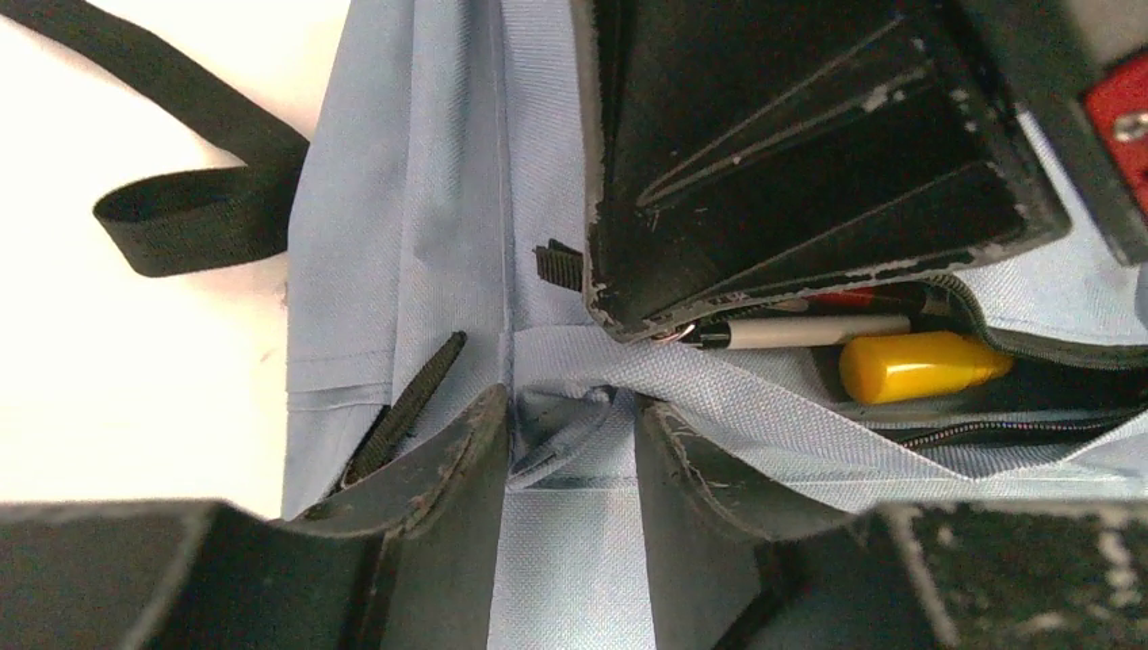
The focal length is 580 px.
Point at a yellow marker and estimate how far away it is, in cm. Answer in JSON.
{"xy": [930, 364], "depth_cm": 18.0}
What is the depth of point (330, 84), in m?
0.213
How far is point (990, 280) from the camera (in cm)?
14.3
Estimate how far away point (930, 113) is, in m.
0.068
